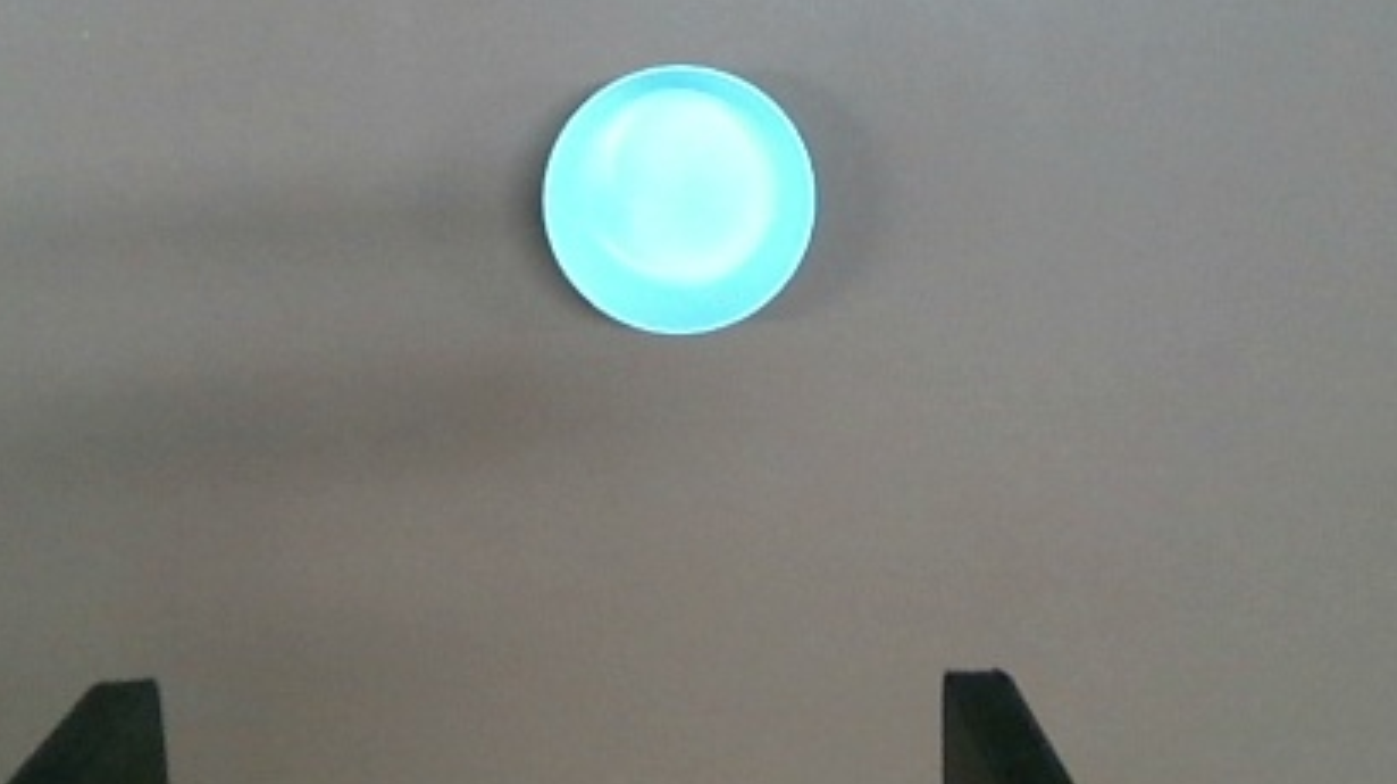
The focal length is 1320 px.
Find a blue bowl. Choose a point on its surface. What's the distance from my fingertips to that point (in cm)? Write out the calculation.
Where the fingertips would meet: pixel (555, 697), depth: about 16.4 cm
Blue bowl: pixel (683, 175), depth: about 62.1 cm
Ahead = object depth - fingertip depth = 62.1 - 16.4 = 45.7 cm
Right of the fingertips: about 3.0 cm
Down from the fingertips: about -7.9 cm
Distance = sqrt(ahead^2 + right^2 + down^2) = sqrt(45.7^2 + 3.0^2 + (-7.9)^2) = 46.5 cm
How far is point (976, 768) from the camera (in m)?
0.133
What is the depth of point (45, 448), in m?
0.651
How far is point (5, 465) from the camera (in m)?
0.654
